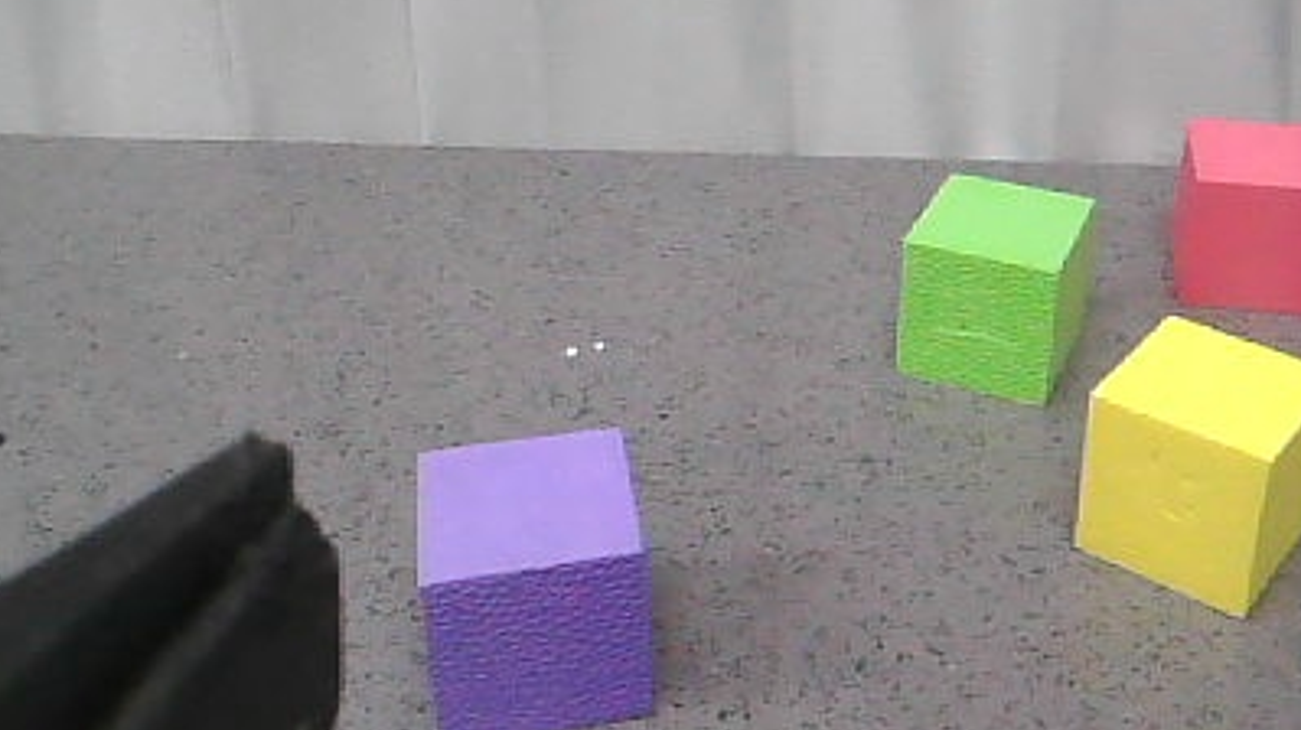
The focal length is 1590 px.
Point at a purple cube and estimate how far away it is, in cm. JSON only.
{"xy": [529, 532], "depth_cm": 44.2}
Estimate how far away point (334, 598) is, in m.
0.10
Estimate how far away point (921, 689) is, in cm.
47.4
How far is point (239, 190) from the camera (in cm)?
74.5
